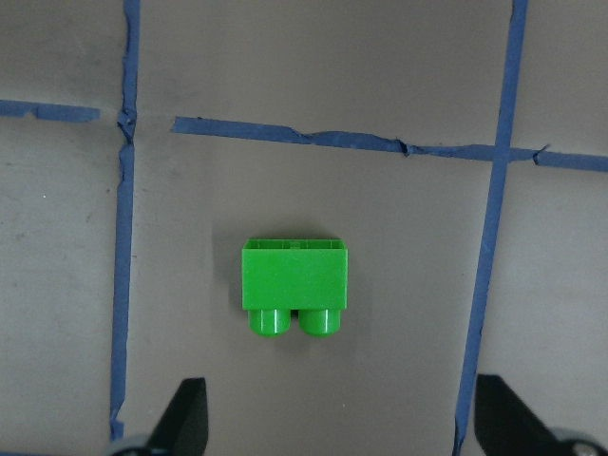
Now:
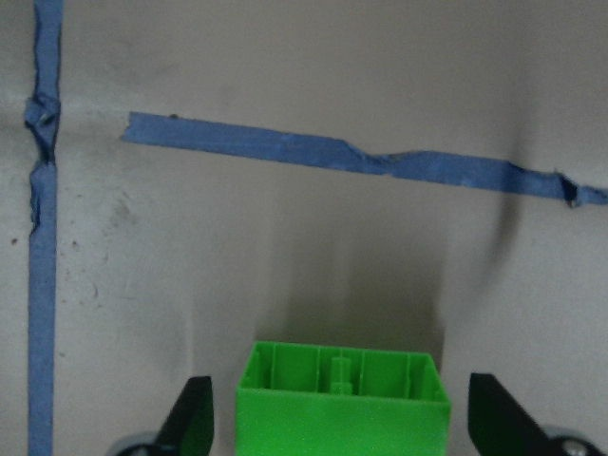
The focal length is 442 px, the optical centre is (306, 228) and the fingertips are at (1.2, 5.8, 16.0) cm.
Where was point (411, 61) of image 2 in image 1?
[323, 83]
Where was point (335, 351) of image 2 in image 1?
[292, 241]
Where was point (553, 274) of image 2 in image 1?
[394, 192]
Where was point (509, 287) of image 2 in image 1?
[373, 200]
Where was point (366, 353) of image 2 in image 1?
[308, 241]
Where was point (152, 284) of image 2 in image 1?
[189, 212]
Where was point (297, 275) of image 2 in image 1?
[267, 202]
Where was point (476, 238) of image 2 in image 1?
[358, 175]
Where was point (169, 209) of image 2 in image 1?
[198, 169]
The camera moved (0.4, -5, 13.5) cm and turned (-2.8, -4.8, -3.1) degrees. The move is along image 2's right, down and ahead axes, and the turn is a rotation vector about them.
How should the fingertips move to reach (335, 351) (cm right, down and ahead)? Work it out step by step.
Match in image 1: (292, 241)
Lens distortion: small
Without the rotation = (292, 241) rotated by (2.8, 4.8, 3.1) degrees = (329, 220)
Disparity in y = 220 - 351 = -131 px
Pixels from centre = 220 - 228 = -8 px
Depth = (focal length × move down - pixels from centre × move ahead) / disparity = (442 × (-5) - (-8) × 13.5) / (-131) = (-2210 - (-108)) / (-131) = -2102 / (-131) = 16.0 cm
Right of the camera = (x - centre x) × depth / focal length = (335 - 306) × 16.0 / 442 = 1.0 cm
Down from the camera = (y - centre y) × depth / focal length = (351 - 228) × 16.0 / 442 = 4.5 cm
From the fingertips = (right, down, depth) - fingertips = (1.0, 4.5, 16.0) - (1.2, 5.8, 16.0) = (-0.2, -1.3, 0.0) cm
Would closing now pinch that exact spot? maybe
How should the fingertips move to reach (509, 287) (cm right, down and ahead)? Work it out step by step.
Match in image 1: (373, 200)
Lens distortion: small
Without the rotation = (373, 200) rotated by (2.8, 4.8, 3.1) degrees = (414, 182)
Disparity in y = 182 - 287 = -105 px
Pixels from centre = 182 - 228 = -46 px
Depth = (focal length × move down - pixels from centre × move ahead) / disparity = (442 × (-5) - (-46) × 13.5) / (-105) = (-2210 - (-621)) / (-105) = -1589 / (-105) = 15.1 cm
Right of the camera = (x - centre x) × depth / focal length = (509 - 306) × 15.1 / 442 = 6.9 cm
Down from the camera = (y - centre y) × depth / focal length = (287 - 228) × 15.1 / 442 = 2.0 cm
From the fingertips = (right, down, depth) - fingertips = (6.9, 2.0, 15.1) - (1.2, 5.8, 16.0) = (5.7, -3.8, -0.9) cm
Would closing now pinch that exact spot? no
